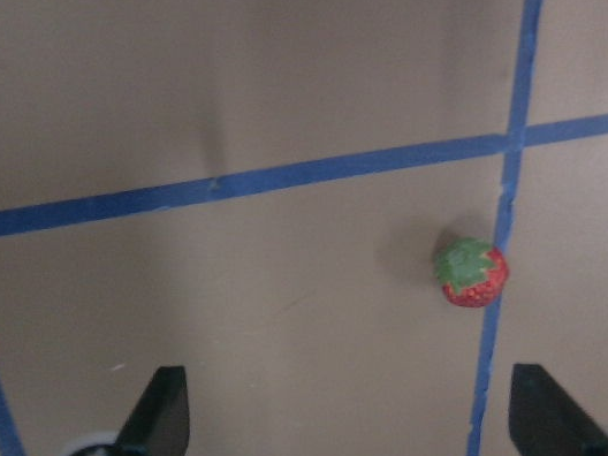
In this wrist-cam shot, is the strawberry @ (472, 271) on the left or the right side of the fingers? Easy: right.
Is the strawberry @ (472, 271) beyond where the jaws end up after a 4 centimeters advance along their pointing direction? yes
